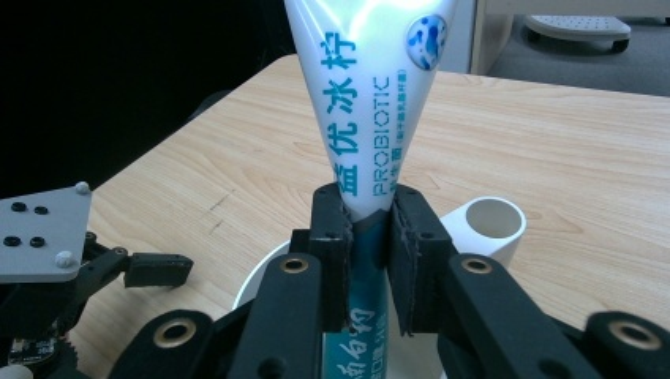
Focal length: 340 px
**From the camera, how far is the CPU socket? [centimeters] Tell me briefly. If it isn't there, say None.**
None

**Locate the toothpaste tube and estimate the distance from the camera (centimeters). If it isn't there, say None.**
(x=372, y=111), 7.7 cm

**Does the point at (x=215, y=332) appear deeper in the image than the point at (x=271, y=65)?**
No.

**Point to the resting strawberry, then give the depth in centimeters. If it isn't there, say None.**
None

